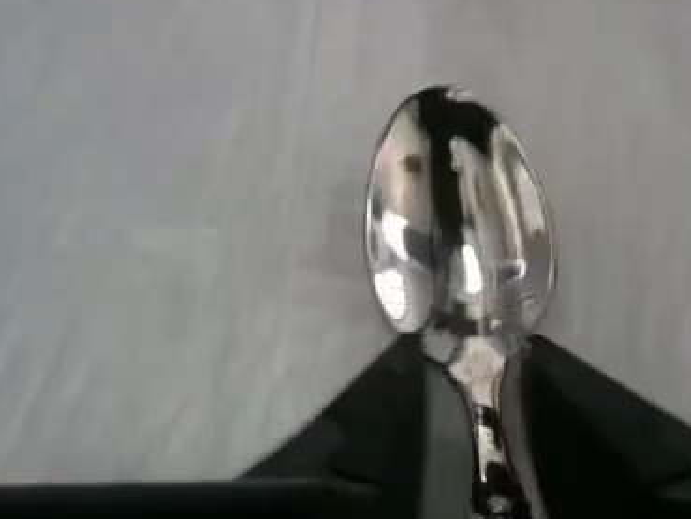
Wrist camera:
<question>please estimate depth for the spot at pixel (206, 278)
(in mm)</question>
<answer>approximately 140 mm</answer>
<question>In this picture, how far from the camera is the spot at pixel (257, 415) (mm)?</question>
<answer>approximately 129 mm</answer>
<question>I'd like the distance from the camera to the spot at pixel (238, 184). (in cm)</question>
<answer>approximately 14.6 cm</answer>
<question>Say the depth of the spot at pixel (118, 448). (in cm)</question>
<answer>approximately 13.0 cm</answer>
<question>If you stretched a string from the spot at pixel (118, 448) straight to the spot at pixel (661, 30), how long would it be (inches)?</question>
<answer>approximately 6.2 in</answer>
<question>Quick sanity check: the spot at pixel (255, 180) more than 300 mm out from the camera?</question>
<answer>no</answer>
